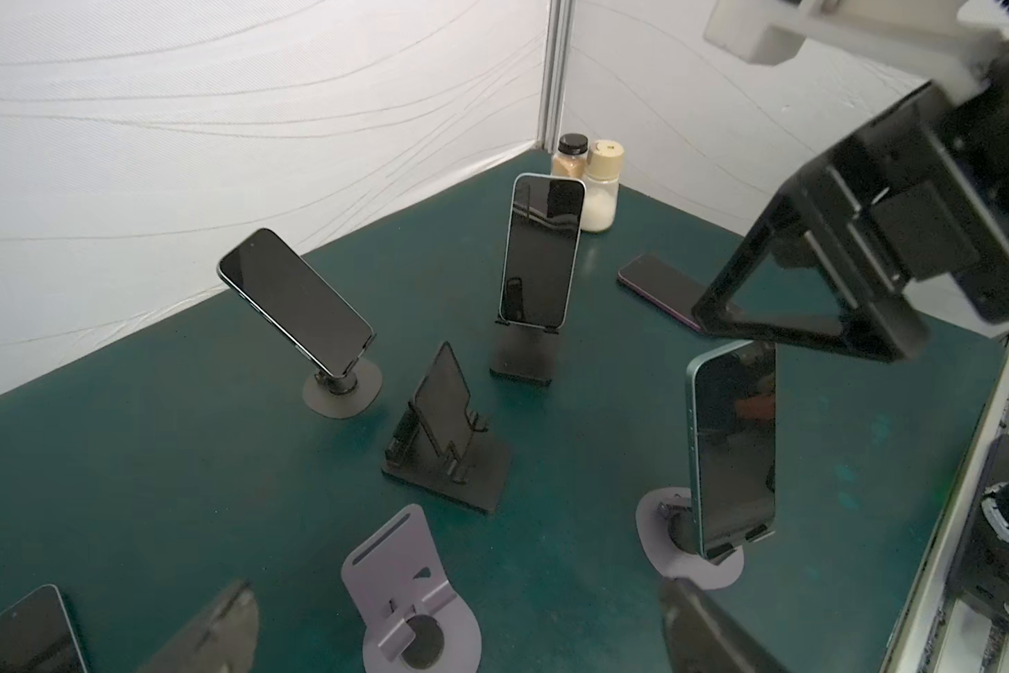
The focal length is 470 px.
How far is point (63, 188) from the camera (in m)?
0.47
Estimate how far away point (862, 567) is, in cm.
37.8
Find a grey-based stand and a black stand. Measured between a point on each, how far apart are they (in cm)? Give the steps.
Grey-based stand: at (338, 398), depth ~ 50.3 cm
Black stand: at (523, 360), depth ~ 53.0 cm
Difference in the image plane ~ 20.7 cm
Depth difference = 53.0 - 50.3 = 2.7 cm
Total distance = sqrt(difference in the image plane**2 + depth difference**2) = sqrt(20.7**2 + 2.7**2) = 20.9 cm
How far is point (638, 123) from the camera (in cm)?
80.4
